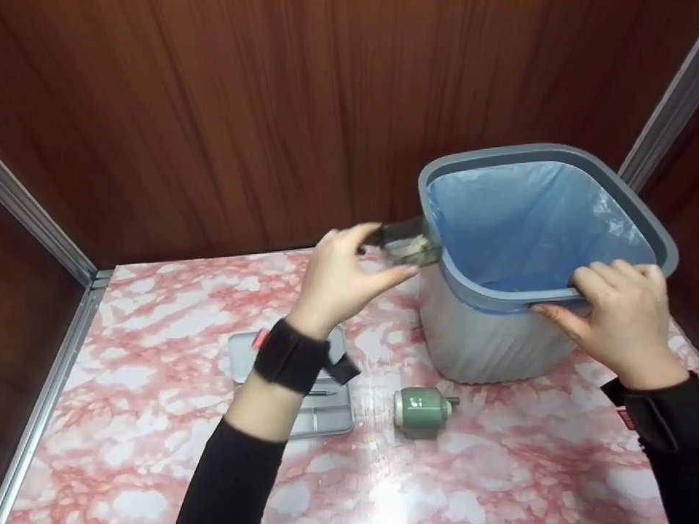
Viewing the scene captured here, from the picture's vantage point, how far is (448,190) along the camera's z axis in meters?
0.569

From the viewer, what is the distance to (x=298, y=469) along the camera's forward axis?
57.7 centimetres

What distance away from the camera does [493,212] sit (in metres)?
0.596

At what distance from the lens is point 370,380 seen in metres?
0.663

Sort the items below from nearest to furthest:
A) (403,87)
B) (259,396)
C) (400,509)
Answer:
(259,396) → (400,509) → (403,87)

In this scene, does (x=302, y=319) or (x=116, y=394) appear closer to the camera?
(x=302, y=319)

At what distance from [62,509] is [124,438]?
11.8 cm

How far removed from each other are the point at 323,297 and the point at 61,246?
74.4cm

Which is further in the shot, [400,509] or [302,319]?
[400,509]

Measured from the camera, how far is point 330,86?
2.051 feet

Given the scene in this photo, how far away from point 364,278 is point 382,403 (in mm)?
346

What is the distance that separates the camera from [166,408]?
25.29 inches

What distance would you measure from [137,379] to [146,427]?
0.097 m

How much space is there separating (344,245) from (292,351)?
0.112 m

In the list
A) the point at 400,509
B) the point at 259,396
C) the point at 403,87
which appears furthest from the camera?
the point at 403,87

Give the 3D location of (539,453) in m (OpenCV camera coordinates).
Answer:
(0.277, 0.280, 0.582)

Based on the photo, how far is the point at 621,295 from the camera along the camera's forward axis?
14.84 inches

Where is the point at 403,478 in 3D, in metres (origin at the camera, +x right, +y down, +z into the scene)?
(0.079, 0.317, 0.565)

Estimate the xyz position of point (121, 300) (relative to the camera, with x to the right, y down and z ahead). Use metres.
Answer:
(-0.496, 0.084, 0.798)

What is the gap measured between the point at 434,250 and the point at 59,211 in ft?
2.522

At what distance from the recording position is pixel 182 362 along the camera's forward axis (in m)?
0.698

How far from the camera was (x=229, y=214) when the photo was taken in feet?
2.647

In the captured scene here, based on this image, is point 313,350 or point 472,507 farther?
point 472,507
